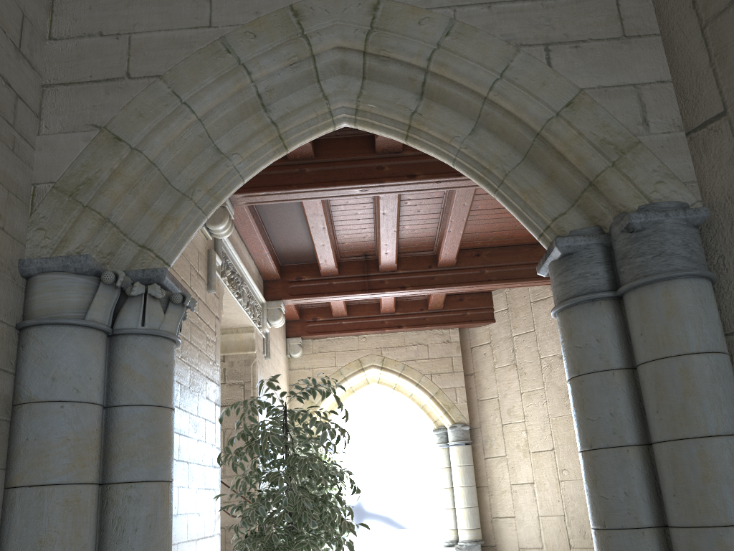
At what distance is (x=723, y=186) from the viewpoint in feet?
6.53

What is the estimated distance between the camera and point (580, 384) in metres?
2.02

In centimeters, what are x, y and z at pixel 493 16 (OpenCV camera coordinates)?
(44, -100, 221)

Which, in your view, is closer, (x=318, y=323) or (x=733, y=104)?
(x=733, y=104)

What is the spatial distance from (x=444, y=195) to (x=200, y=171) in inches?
129

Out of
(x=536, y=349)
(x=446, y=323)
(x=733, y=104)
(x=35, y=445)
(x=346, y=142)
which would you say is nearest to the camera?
(x=35, y=445)

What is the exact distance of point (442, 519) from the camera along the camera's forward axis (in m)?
7.41

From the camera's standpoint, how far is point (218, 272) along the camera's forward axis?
4.43 metres

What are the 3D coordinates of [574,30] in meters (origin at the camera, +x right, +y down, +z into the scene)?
(0.71, -0.94, 2.18)

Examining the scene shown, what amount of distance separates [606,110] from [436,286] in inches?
168

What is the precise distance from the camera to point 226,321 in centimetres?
553

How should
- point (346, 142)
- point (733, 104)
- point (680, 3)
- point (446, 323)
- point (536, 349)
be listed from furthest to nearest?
point (446, 323) > point (536, 349) > point (346, 142) > point (680, 3) > point (733, 104)

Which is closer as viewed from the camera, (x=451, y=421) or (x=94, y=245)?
(x=94, y=245)

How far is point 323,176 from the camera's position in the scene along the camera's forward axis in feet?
13.7

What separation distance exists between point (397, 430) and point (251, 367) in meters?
4.15

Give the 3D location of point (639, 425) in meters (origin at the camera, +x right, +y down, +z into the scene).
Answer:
(0.82, 0.36, 1.91)

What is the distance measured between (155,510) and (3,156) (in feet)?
3.82

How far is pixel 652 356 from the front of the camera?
1867 millimetres

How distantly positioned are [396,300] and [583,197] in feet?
18.9

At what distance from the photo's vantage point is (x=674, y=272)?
73.4 inches

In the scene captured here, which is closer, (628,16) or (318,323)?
(628,16)

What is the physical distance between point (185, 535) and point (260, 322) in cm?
281

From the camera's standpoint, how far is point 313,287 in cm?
637
